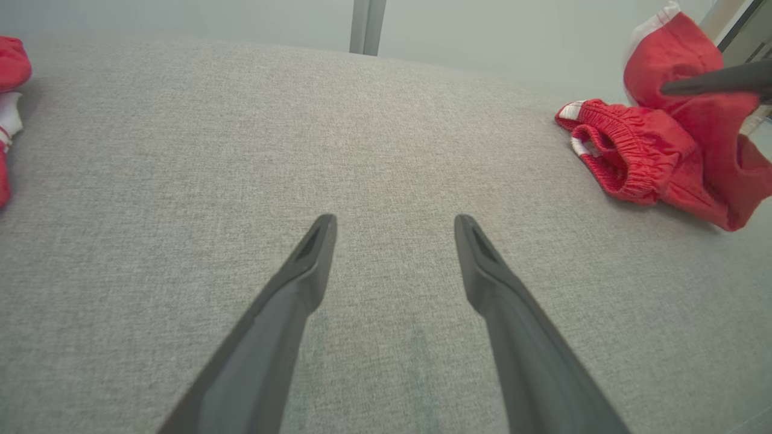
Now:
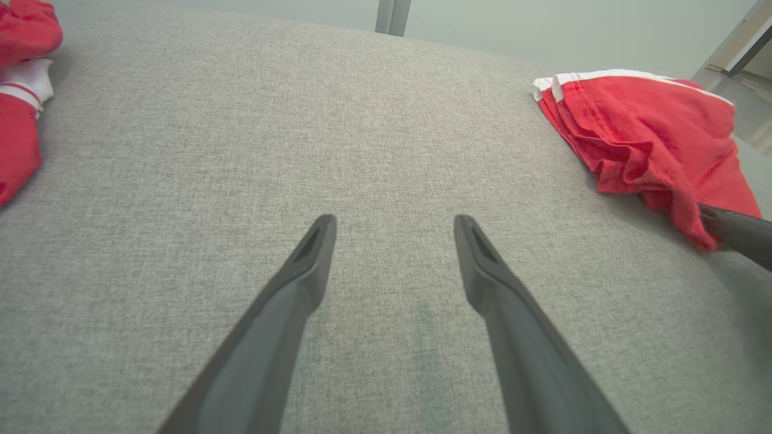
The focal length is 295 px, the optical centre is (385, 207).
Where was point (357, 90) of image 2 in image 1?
[323, 111]
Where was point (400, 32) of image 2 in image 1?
[374, 51]
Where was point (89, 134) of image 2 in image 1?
[58, 165]
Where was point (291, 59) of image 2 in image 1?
[258, 83]
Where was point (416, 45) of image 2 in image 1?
[384, 64]
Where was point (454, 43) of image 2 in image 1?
[426, 58]
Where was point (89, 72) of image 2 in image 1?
[58, 104]
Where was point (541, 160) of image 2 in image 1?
[499, 170]
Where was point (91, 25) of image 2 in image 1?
[61, 56]
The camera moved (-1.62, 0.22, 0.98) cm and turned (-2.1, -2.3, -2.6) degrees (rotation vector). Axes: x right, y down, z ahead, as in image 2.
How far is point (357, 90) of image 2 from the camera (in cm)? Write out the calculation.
In image 1: (323, 111)
Lens distortion: small
Without the rotation = (323, 111) rotated by (2.1, 2.3, 2.6) degrees = (339, 97)
Shift in x = 339 - 357 = -18 px
Pixels from centre = 339 - 385 = -46 px
Depth = (focal length * move right - pixels from centre * move ahead) / shift = (295 * (-1.62) - (-46) * 0.98) / (-18) = (-477.9 - (-45.08)) / (-18) = -432.82 / (-18) = 24.0 cm
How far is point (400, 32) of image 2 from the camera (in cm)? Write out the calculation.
In image 1: (374, 51)
Lens distortion: small
Without the rotation = (374, 51) rotated by (2.1, 2.3, 2.6) degrees = (393, 37)
Shift in x = 393 - 400 = -7 px, too small to triangulate
Estimated depth ~ 68.3 cm
